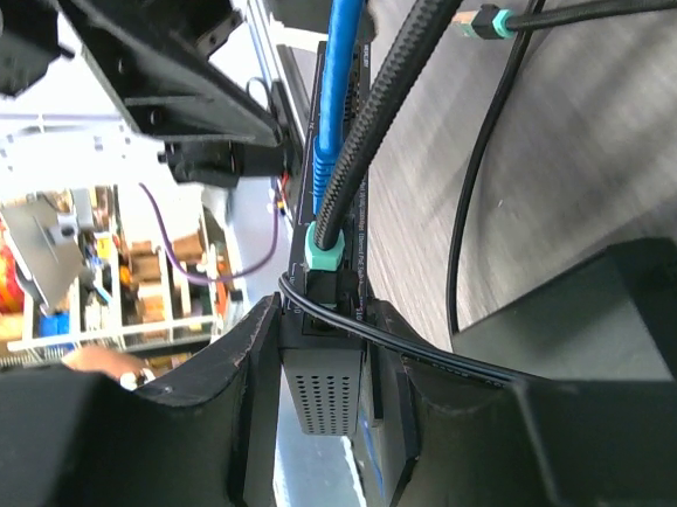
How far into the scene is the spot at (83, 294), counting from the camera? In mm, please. 3610
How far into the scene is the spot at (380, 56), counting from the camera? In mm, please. 351
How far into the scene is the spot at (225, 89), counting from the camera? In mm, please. 207
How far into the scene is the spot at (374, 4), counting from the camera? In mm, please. 354
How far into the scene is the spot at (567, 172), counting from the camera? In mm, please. 207
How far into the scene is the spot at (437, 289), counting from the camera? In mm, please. 310
